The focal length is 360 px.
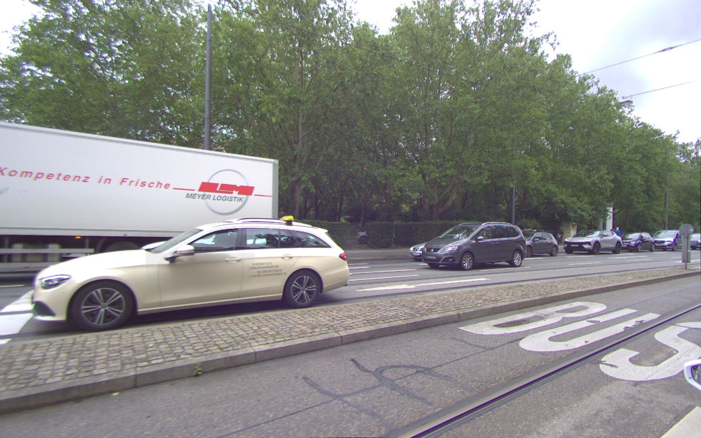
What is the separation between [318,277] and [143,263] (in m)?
2.80

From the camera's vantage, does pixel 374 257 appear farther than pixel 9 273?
Yes

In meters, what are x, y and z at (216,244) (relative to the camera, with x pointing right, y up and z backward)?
(-2.26, -0.36, -5.95)

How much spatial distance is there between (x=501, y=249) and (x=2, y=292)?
14321 millimetres

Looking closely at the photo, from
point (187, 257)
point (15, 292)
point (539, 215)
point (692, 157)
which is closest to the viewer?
point (187, 257)

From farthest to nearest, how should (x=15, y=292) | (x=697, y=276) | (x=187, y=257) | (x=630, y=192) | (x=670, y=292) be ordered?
(x=630, y=192), (x=697, y=276), (x=670, y=292), (x=15, y=292), (x=187, y=257)

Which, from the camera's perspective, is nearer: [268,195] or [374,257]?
[268,195]

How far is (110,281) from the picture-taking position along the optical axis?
487 centimetres

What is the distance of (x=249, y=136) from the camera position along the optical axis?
812 inches

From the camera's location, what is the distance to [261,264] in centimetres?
598

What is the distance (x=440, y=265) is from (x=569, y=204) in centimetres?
3003

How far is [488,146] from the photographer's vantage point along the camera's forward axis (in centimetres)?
3125

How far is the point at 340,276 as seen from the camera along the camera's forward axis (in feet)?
22.6

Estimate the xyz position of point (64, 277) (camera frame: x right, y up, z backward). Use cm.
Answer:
(-371, -69, -463)

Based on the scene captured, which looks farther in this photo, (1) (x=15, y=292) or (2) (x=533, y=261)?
(2) (x=533, y=261)

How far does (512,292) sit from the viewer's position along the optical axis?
23.6 ft

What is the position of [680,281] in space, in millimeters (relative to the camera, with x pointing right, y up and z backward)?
(9407, -1644, -10329)

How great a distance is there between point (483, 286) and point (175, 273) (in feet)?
19.8

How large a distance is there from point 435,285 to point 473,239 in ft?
16.8

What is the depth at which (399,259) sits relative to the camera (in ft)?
51.9

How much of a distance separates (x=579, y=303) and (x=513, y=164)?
2154 cm

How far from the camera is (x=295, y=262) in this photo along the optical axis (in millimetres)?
6304

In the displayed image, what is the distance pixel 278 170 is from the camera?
40.0 feet
